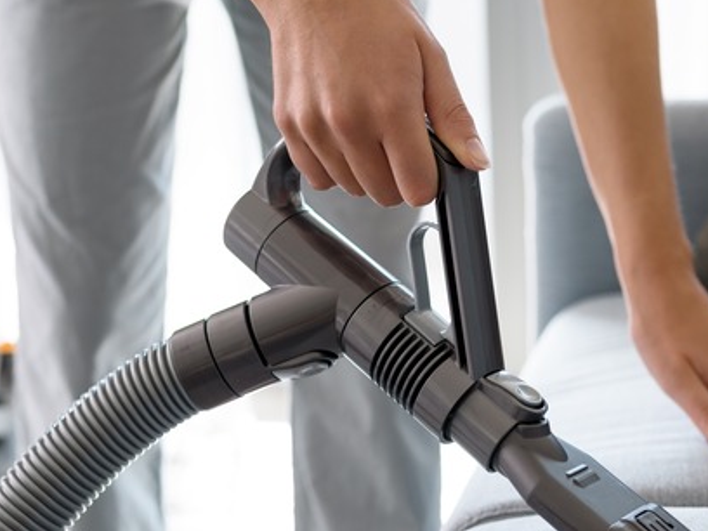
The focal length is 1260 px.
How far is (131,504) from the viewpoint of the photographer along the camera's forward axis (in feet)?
4.35

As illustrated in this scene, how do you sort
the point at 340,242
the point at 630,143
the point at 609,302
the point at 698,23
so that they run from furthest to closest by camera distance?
1. the point at 698,23
2. the point at 609,302
3. the point at 630,143
4. the point at 340,242

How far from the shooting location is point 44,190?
1226 mm

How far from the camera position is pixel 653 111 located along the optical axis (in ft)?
3.58

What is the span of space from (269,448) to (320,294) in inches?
77.0

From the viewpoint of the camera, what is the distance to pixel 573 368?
4.18 ft

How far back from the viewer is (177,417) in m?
0.74

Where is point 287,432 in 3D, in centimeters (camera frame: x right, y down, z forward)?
(-14, 36, 274)

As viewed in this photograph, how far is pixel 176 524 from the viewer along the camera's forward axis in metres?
2.26

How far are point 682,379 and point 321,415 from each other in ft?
1.37

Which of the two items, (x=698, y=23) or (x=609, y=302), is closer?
(x=609, y=302)

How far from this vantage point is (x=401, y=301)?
0.71 metres

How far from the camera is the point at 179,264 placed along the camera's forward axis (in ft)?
9.05

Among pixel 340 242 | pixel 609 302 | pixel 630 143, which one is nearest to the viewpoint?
pixel 340 242

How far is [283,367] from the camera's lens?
74 cm

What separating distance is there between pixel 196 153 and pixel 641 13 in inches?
67.1

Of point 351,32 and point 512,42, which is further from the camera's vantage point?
point 512,42

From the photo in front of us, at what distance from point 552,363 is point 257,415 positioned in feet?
5.19

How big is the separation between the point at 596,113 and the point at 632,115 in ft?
0.11

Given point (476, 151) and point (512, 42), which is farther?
point (512, 42)

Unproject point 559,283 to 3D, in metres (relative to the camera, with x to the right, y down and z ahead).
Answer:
(0.28, 0.02, 1.71)

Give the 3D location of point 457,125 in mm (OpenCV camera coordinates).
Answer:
(52, -70, 629)

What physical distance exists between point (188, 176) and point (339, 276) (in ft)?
6.63
